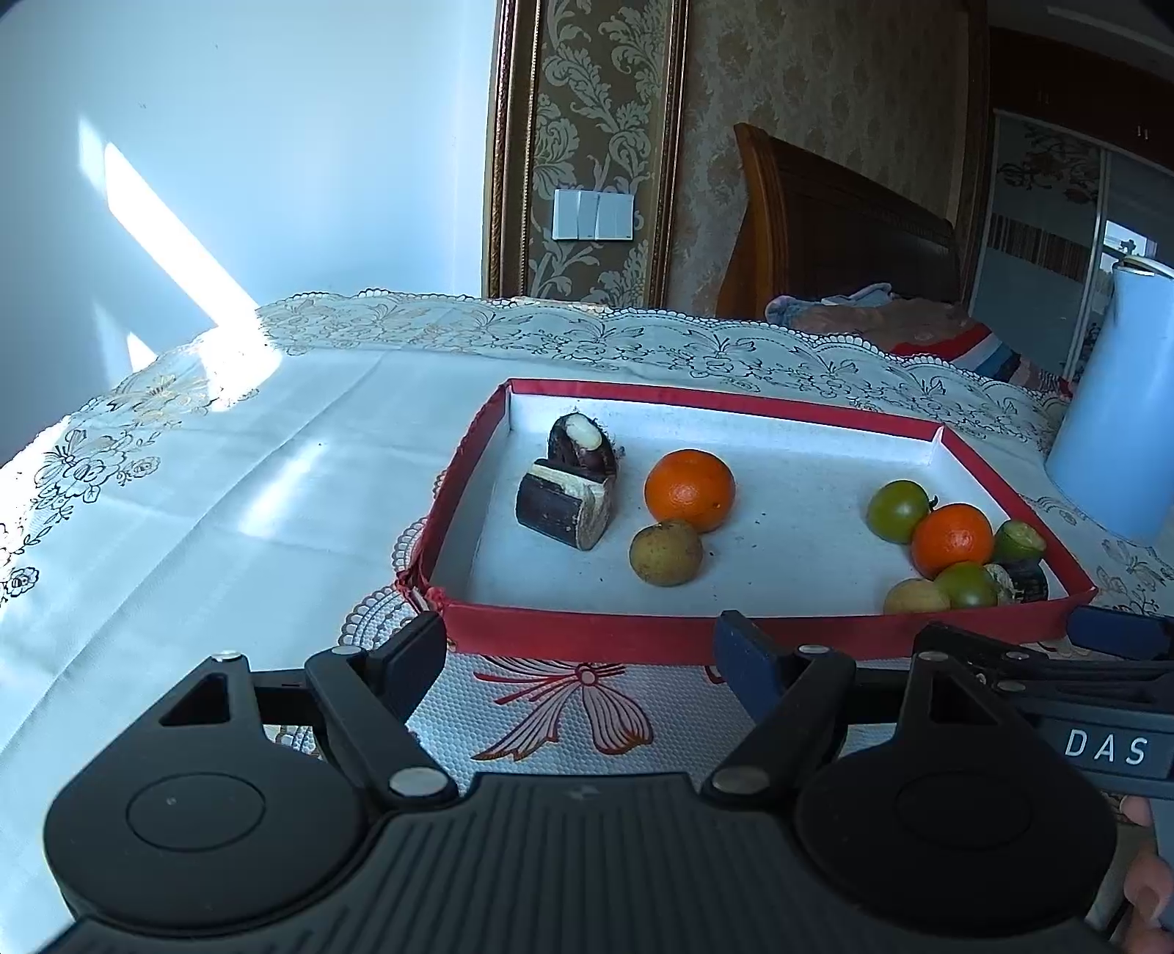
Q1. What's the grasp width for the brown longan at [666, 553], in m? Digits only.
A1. 0.032

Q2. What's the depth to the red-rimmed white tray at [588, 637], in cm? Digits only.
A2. 17.6

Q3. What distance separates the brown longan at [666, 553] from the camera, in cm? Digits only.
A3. 22.1

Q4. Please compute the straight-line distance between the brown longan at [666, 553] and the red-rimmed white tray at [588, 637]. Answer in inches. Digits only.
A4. 2.4

